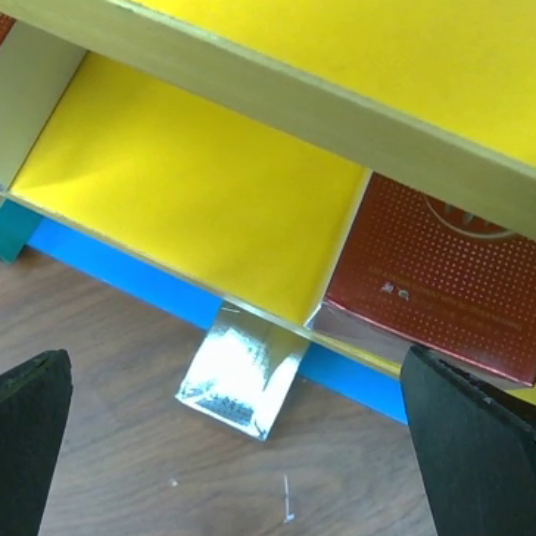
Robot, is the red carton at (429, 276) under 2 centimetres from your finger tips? nope
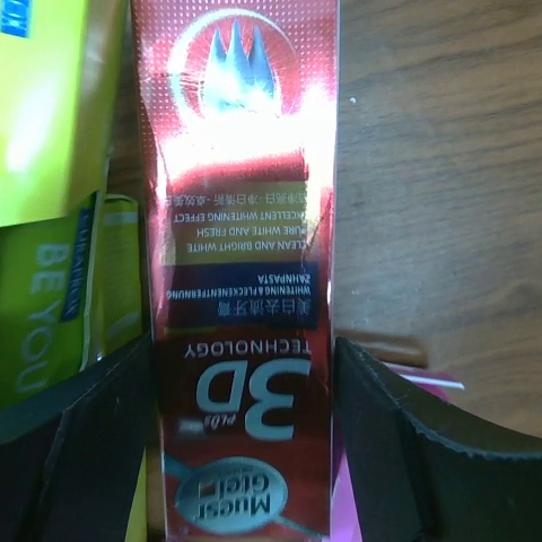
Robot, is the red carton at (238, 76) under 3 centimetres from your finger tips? nope
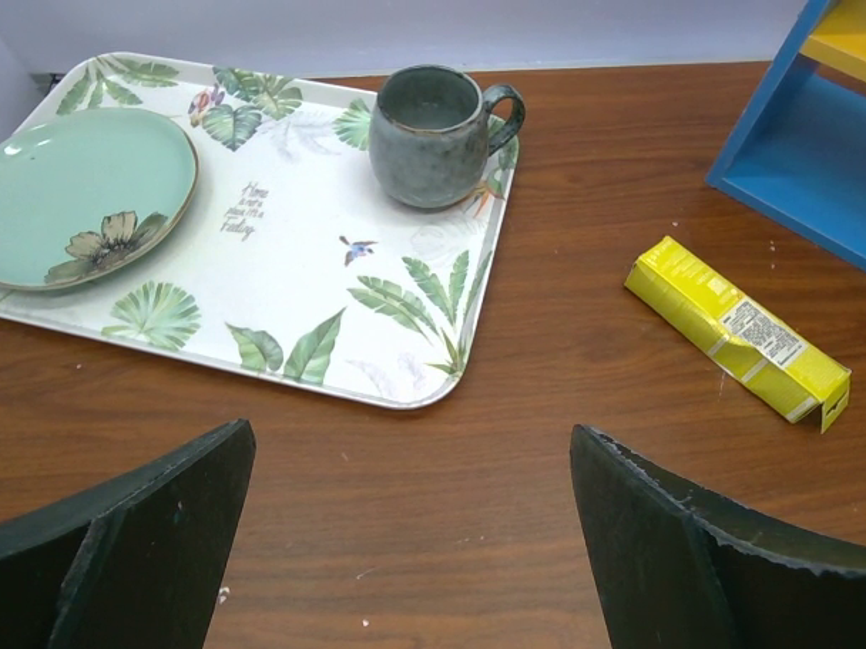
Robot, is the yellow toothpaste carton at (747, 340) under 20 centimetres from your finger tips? nope
